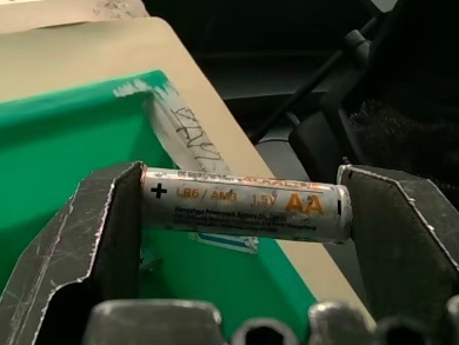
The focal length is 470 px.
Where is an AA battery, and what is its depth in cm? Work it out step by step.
Position in the image: (205, 199)
Endpoints: (143, 197), (352, 216)
Size in pixels = √((352 - 143)² + (216 - 197)²) = 210 px
Actual size ≈ 4.5 cm
Depth = focal length × actual size / size in pixels = 470 × 4.5 / 210 = 10.1 cm
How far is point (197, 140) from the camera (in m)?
0.20
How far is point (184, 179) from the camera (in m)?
0.10
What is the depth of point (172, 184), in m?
0.10
